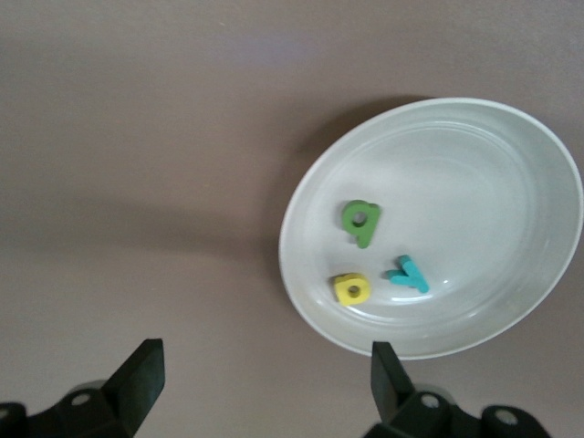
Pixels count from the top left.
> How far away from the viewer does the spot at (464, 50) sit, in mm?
205mm or so.
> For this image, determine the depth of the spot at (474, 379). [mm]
It's roughly 323mm from the lens.
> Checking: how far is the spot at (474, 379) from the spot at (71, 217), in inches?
They're about 14in apart.
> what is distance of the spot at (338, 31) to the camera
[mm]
The depth is 200mm.
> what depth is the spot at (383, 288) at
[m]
I'd estimate 0.27m.
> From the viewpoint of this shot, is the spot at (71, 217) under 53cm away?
Yes.
